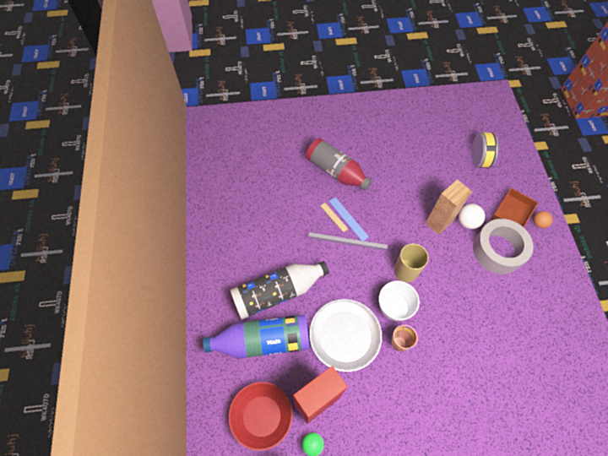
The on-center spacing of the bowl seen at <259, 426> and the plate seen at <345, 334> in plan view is 23 centimetres.
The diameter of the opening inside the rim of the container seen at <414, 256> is 5 centimetres.
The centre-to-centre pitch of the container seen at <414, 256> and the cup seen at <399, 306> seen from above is 9 centimetres.
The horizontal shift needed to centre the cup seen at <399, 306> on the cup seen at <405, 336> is 8 centimetres.
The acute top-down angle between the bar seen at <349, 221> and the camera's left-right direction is 55°.
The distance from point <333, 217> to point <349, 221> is 4 centimetres.
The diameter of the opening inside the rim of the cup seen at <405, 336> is 4 centimetres.
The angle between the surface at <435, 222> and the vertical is 0°.
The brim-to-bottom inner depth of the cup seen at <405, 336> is 6 centimetres.
